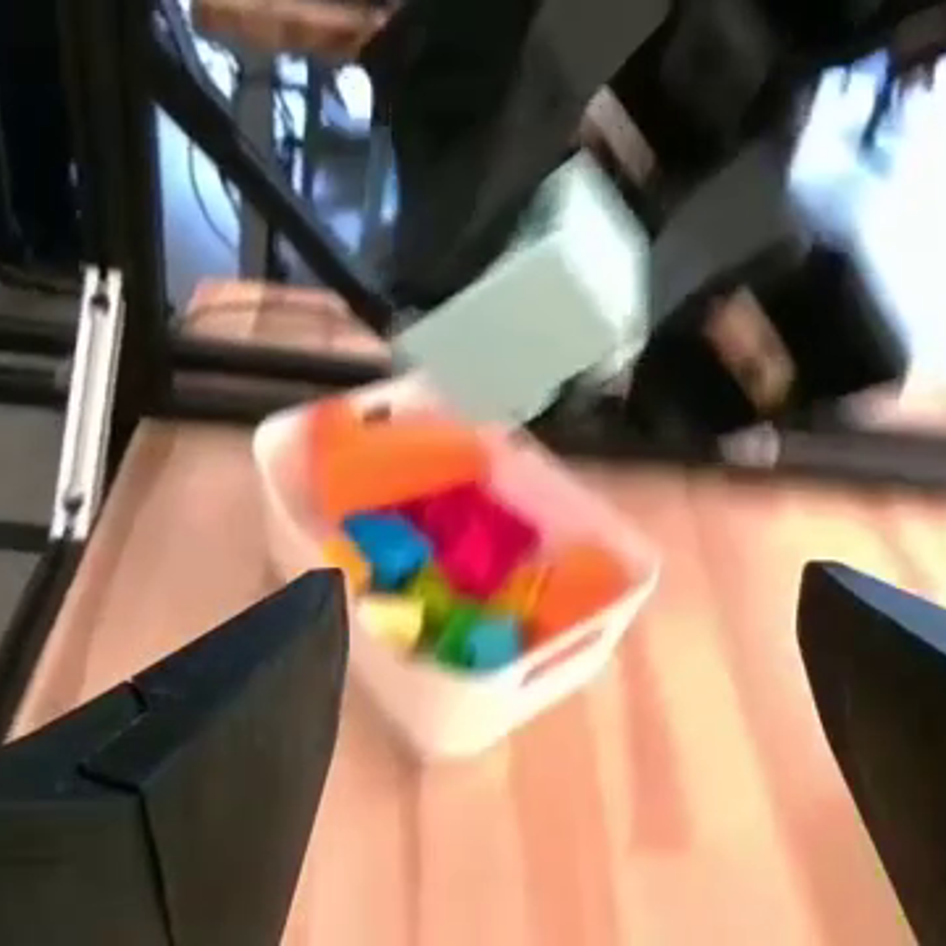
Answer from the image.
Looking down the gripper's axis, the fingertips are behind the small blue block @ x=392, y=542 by 12.9 inches.
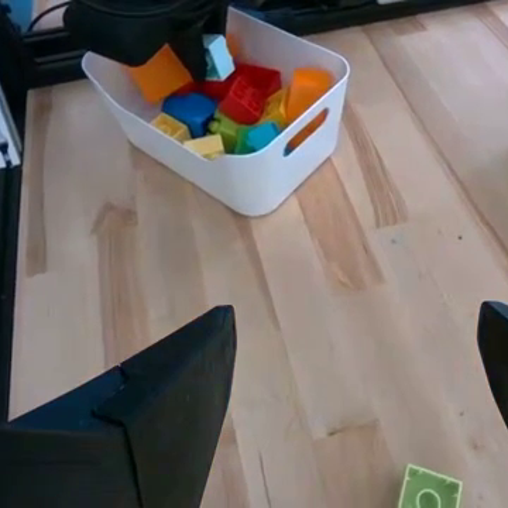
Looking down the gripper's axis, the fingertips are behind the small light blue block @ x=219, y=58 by 12.6 inches.
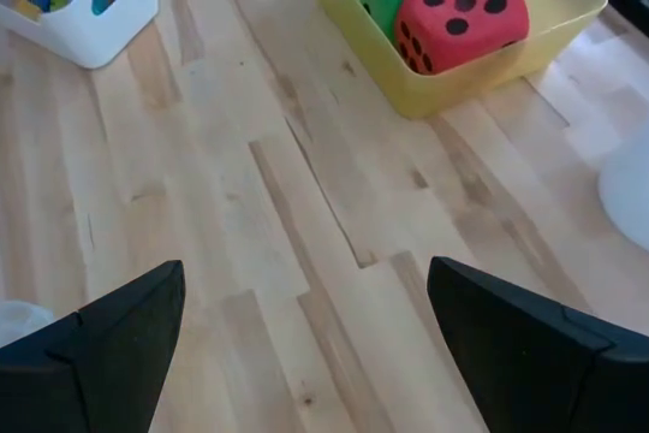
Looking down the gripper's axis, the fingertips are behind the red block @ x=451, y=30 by 9.4 inches.
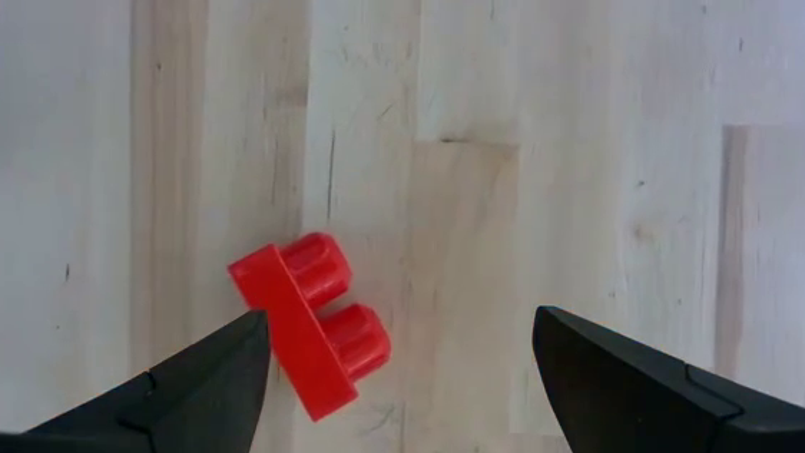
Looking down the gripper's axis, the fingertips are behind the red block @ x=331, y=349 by 1.8 inches.
